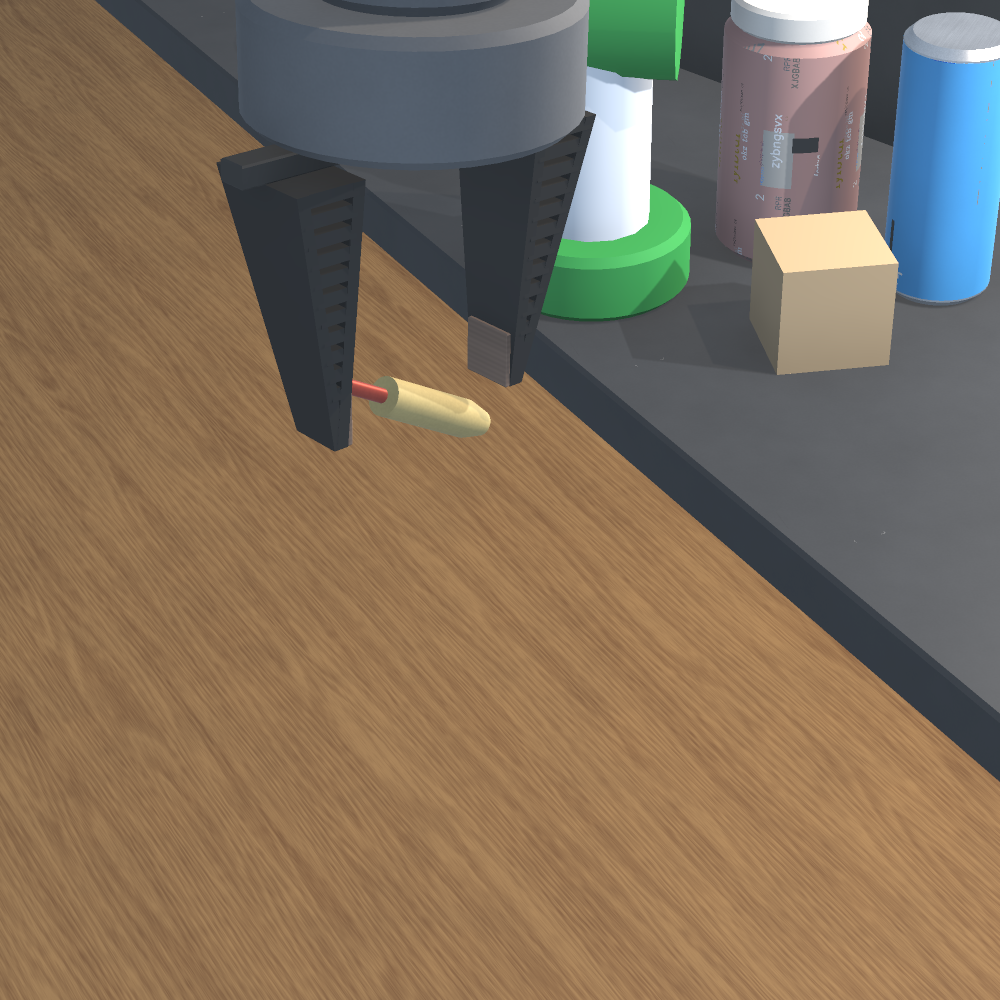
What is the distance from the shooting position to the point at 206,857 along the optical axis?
1.688m

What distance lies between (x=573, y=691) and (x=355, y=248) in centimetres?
132.9

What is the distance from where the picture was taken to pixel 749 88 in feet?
3.587

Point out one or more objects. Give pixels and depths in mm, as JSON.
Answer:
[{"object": "can", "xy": [946, 159], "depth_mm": 1062}, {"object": "cube", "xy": [822, 292], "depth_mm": 1037}]

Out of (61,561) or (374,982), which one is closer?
(374,982)

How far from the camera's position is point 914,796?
1.734 m

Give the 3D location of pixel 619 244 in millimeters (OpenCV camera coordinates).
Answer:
(58, -124, 1094)

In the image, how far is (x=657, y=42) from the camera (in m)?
1.026

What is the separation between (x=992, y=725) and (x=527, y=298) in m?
0.351

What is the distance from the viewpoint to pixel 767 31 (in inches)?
42.32

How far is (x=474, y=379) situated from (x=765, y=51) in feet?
3.894

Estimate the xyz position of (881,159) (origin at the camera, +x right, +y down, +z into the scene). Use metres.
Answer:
(0.211, -0.188, 1.246)

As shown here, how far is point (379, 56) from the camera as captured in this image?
0.501 m

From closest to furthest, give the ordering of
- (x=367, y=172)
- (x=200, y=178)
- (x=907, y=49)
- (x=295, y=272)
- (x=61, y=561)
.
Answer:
(x=295, y=272) < (x=907, y=49) < (x=367, y=172) < (x=61, y=561) < (x=200, y=178)

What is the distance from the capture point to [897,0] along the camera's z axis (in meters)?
1.216

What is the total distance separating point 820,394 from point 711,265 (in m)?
0.132

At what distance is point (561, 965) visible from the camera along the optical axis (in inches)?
62.69

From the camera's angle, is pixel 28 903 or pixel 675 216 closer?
pixel 675 216
